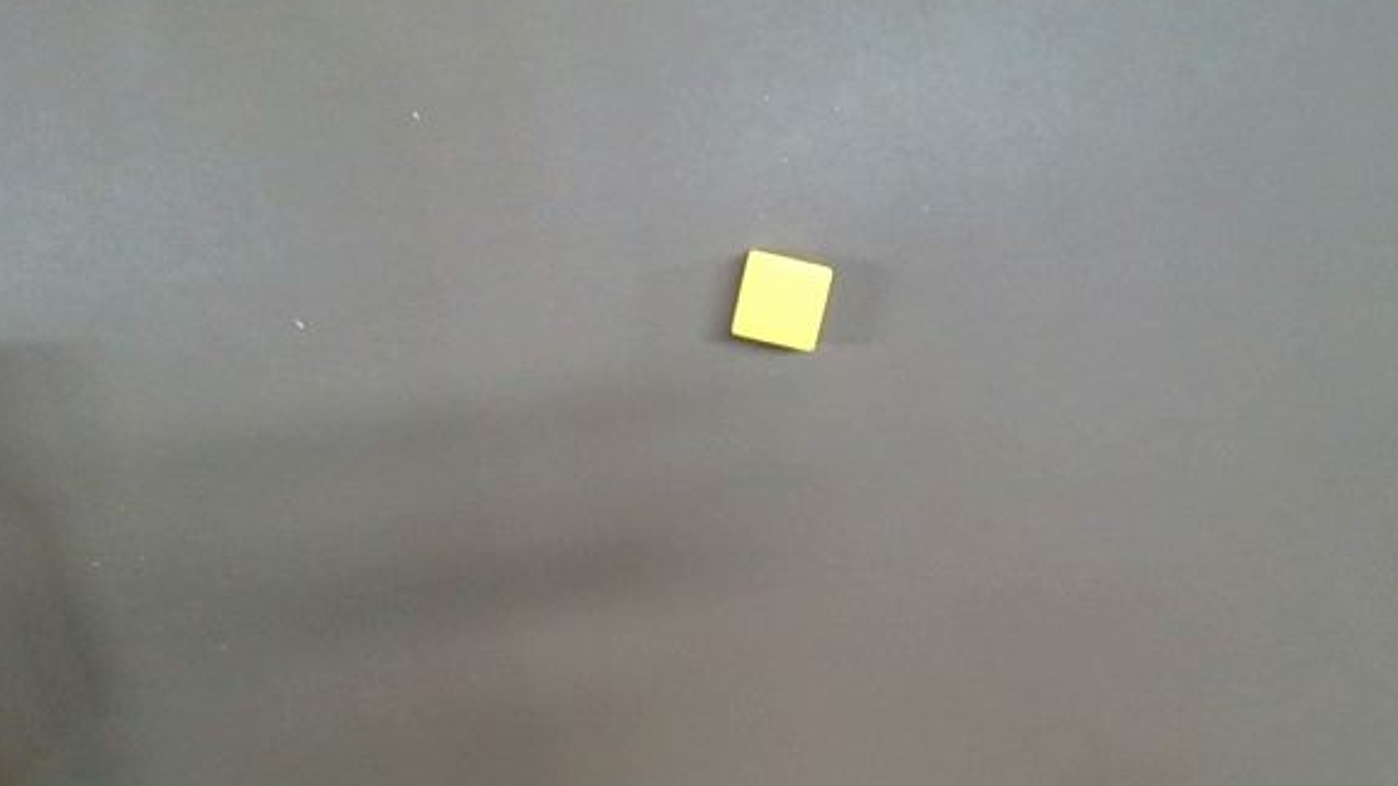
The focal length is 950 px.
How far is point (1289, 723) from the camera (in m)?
0.67
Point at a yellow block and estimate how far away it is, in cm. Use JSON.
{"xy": [781, 306], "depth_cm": 56.5}
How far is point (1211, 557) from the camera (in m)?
0.64
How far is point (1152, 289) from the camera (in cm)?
59.4
